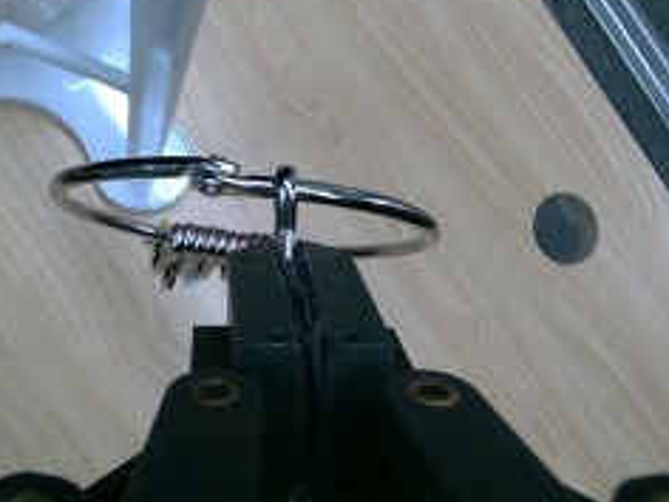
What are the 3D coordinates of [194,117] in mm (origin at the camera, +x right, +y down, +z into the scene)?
(-85, -81, 366)

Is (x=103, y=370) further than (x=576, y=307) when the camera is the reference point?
No

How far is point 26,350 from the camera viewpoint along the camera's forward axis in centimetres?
32.3

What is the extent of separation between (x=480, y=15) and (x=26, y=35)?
32.8cm

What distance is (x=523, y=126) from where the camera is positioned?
1.444 ft

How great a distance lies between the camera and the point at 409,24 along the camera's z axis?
419 mm

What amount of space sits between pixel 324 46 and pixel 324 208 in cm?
10.4

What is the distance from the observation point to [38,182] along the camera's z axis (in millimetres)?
333

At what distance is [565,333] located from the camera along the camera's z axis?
0.438 m

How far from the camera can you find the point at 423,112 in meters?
0.417

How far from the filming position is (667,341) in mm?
465

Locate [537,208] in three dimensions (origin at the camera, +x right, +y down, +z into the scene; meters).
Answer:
(0.132, -0.029, 0.439)

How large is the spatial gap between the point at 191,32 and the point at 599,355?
0.376m

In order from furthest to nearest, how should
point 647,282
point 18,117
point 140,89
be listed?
point 647,282, point 18,117, point 140,89

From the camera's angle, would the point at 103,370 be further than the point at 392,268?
No

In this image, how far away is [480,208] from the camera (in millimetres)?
425
